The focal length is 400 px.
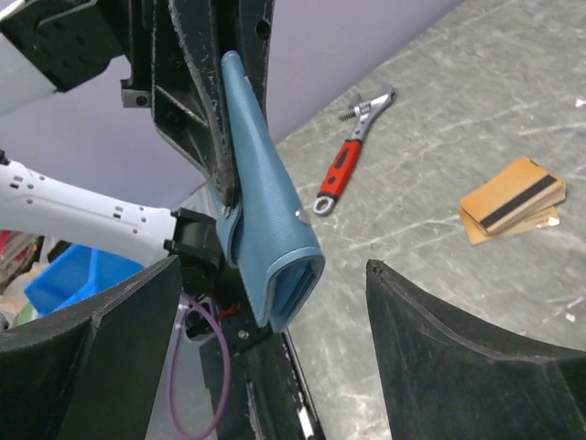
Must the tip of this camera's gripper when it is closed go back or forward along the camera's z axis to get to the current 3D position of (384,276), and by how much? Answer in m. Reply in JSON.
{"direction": "back", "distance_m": 0.026}

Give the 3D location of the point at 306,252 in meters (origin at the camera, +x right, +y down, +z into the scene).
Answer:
(0.004, 0.011, 0.135)

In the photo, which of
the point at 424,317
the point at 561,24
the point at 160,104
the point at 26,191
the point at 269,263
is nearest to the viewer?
the point at 424,317

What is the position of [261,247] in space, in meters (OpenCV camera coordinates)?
(-0.012, 0.010, 0.152)

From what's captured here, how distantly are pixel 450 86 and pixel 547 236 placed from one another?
0.933 feet

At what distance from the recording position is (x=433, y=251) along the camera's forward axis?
453 mm

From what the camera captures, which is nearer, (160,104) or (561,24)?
(160,104)

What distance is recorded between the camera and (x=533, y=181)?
42.1 centimetres

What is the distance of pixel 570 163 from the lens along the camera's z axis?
42.2 centimetres

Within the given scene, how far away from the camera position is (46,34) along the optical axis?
0.257 meters

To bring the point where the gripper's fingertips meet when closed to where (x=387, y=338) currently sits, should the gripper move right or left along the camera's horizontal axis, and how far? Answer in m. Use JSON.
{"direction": "right", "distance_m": 0.036}

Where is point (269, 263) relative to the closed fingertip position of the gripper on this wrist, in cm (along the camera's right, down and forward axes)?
(0.0, -0.2, -0.7)

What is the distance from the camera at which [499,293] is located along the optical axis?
1.278ft

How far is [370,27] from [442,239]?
1.446 feet

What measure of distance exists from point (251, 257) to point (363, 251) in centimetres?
35.6

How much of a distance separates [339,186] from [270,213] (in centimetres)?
44.0

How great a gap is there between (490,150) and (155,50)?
0.425 meters

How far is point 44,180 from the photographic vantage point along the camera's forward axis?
0.425m

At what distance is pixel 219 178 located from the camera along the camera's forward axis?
18.2 centimetres

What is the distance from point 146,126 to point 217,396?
46.5 centimetres

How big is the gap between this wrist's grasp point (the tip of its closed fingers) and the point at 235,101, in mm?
73

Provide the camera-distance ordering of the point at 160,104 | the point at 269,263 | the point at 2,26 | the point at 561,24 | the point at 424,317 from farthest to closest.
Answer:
the point at 561,24 → the point at 2,26 → the point at 160,104 → the point at 269,263 → the point at 424,317

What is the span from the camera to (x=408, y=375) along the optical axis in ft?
0.315

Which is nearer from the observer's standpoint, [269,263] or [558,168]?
[269,263]

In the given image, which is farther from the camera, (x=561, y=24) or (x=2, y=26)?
(x=561, y=24)

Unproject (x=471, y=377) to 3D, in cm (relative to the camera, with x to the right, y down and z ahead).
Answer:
(2.9, 2.5, 6.4)

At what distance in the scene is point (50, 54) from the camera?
269 mm
